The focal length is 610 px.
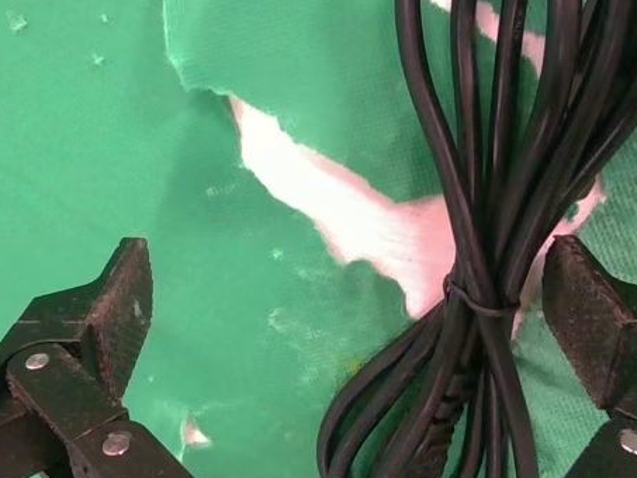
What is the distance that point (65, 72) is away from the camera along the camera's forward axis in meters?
0.203

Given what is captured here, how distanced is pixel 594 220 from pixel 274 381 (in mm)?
114

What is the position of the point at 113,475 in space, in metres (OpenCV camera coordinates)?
(-0.027, 0.031, 0.081)

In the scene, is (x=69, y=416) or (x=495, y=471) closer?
(x=69, y=416)

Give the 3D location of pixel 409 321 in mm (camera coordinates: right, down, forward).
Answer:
(28, 25, 186)

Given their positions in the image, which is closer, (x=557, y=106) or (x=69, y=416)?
(x=69, y=416)

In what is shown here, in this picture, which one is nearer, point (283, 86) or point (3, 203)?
point (283, 86)

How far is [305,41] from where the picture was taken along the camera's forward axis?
17.3cm

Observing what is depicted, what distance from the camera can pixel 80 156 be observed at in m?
0.211

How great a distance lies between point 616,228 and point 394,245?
59 mm

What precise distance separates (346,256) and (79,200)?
0.100m

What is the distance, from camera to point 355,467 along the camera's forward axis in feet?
0.654

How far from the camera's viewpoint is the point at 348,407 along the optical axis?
0.619 ft

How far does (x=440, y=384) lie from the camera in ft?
0.529

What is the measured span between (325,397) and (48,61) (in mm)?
147

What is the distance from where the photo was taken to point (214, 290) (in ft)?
0.683

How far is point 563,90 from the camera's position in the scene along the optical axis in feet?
0.409
